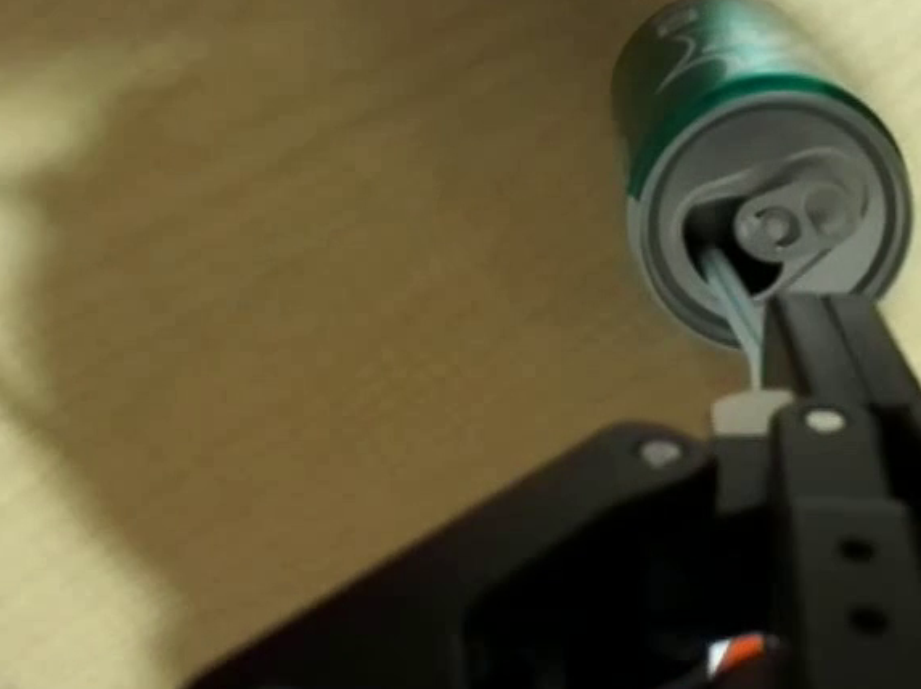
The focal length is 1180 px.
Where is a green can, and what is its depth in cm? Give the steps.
Location: (765, 167)
Opposite edges: (627, 205), (872, 112)
Apparent size = √((872 − 627)² + (205 − 112)²) = 262 px
Physical size ≈ 4.9 cm
Depth = focal length × physical size ÷ apparent size = 1180 × 4.9 ÷ 262 = 22.1 cm
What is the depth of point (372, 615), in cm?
9.6
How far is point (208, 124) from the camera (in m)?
0.32
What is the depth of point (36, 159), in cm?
32.3
